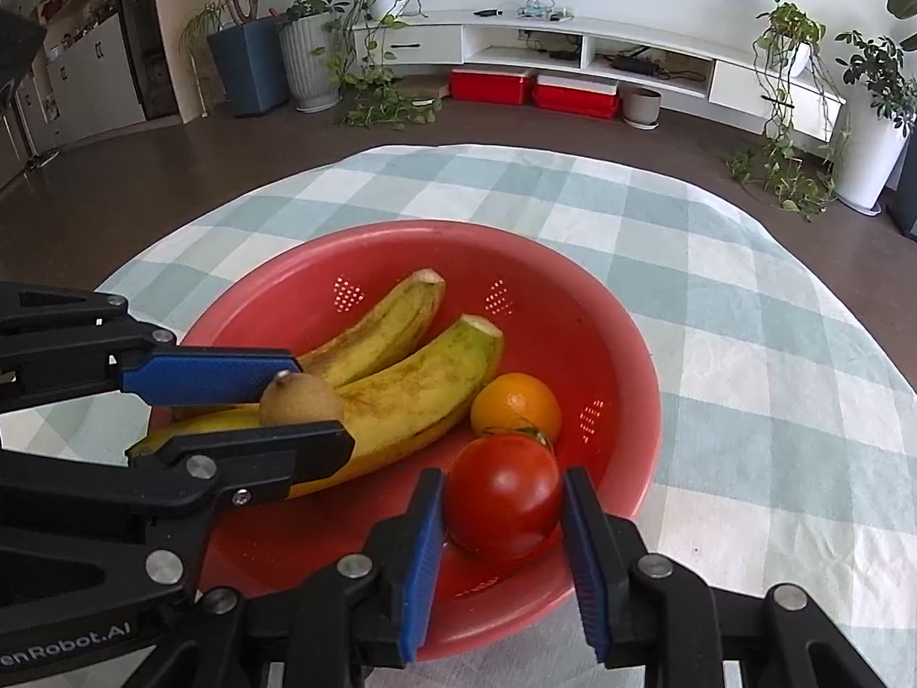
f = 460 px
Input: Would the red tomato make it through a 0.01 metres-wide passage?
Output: nope
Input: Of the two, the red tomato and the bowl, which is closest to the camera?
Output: the red tomato
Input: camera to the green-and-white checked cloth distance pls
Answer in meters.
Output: 0.193 metres
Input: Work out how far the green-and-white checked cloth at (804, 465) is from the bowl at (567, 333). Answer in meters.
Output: 0.142 metres
